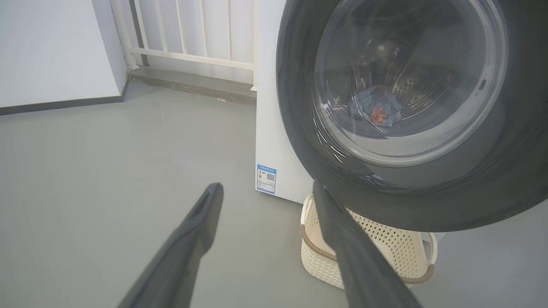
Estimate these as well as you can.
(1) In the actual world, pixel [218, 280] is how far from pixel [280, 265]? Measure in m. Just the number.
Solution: 0.163
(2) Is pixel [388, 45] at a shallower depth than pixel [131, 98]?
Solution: Yes
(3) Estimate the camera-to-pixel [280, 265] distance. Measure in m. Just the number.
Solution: 0.559
